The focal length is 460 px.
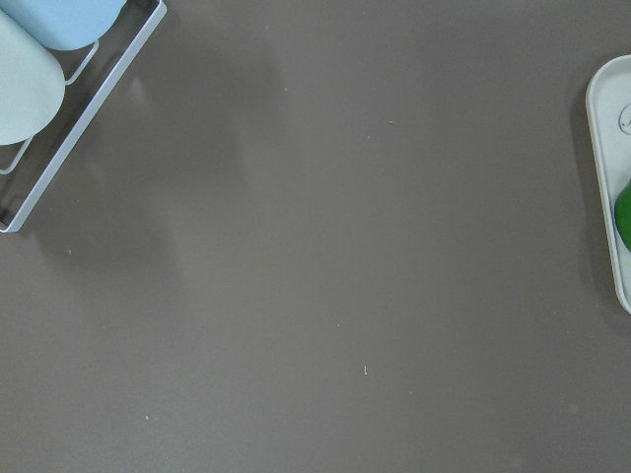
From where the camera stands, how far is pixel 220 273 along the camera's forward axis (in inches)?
14.86

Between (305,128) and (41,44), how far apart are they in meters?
0.189

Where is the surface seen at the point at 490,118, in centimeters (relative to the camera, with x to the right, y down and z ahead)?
(14.3, -9.9, 37.6)

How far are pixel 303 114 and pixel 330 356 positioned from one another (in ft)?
0.656

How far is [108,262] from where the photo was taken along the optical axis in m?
0.377

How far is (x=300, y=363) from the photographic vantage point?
14.96 inches

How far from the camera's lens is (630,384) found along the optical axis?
38.3 cm

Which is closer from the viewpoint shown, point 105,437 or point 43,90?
point 43,90

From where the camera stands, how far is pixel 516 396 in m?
0.383

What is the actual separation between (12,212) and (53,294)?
0.247ft

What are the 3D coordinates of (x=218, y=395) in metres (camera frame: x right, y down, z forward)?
(-0.081, 0.130, 0.380)

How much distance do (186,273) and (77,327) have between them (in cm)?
10.1

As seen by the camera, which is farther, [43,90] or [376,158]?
[376,158]

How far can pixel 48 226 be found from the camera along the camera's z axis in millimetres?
376

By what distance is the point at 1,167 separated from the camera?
0.368 meters

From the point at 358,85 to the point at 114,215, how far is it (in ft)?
0.740

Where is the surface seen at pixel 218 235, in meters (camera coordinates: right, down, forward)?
(-0.080, -0.003, 0.377)

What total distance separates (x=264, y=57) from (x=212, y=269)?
0.584 feet

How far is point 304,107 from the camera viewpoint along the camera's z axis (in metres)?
0.374

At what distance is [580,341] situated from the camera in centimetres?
38.2

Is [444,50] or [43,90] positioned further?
[444,50]
